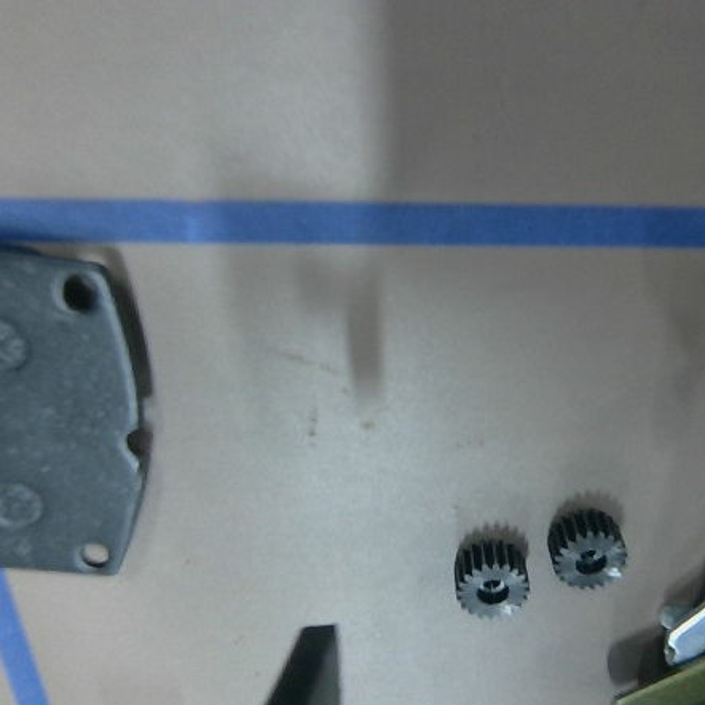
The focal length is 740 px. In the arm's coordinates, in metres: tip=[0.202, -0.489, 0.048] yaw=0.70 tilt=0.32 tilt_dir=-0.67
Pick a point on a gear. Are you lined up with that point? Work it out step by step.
Gear: pixel (584, 538)
Where the gripper would land: (494, 504)
Error right in the image ≈ 0.024 m
Error up in the image ≈ -0.006 m
Image right, in the arm's axes = (cos(yaw), sin(yaw)) = (cos(0.70), sin(0.70)) = (0.765, 0.644)
Image up, in the arm's axes = (-sin(yaw), cos(yaw)) = (-0.644, 0.765)
Move = error right × image right + error up × image up = 0.024 × (0.765, 0.644) + (-0.006) × (-0.644, 0.765) = (0.022, 0.011) m
New position = tip + move = (0.202, -0.489) + (0.022, 0.011) = (0.224, -0.478) m
Length of the move = √(0.022² + 0.011²) = 0.025 m
Lined up (within 0.02 m)? 0.025 ≥ 0.02, so no
